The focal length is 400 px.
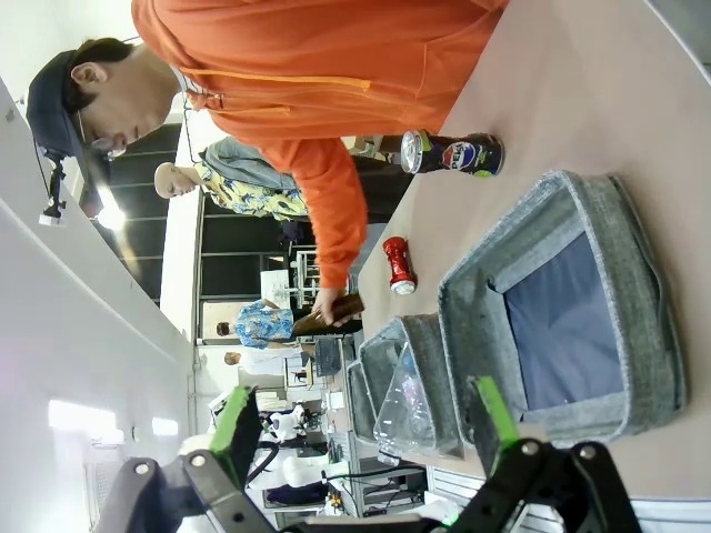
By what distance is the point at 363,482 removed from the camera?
222.3 centimetres

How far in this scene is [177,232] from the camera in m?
5.376

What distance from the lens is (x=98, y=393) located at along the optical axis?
9.041ft

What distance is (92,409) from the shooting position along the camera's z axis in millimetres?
2615

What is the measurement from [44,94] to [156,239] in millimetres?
5113

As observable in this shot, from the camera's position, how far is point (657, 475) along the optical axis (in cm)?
25.3

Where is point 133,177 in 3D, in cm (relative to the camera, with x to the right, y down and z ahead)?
(-301.9, -134.0, 472.5)

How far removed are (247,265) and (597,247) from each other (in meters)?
5.719

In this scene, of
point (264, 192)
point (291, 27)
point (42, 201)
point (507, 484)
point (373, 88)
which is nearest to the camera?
point (507, 484)

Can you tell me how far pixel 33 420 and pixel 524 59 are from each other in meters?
2.950

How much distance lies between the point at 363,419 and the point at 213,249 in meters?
5.031

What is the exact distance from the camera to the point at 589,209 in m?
0.264

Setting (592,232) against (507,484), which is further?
(592,232)

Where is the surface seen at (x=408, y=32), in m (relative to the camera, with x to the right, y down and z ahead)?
(0.069, -0.327, 0.466)

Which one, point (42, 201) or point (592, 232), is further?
point (42, 201)

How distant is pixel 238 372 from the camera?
5.187 metres

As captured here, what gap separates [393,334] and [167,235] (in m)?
5.437

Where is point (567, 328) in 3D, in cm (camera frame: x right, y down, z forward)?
(22.6, 5.6, 38.8)

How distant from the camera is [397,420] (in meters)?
0.809

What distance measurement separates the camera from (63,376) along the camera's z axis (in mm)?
2323

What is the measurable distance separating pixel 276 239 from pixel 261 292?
827mm

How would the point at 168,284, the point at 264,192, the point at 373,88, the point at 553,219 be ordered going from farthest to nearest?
the point at 168,284
the point at 264,192
the point at 373,88
the point at 553,219
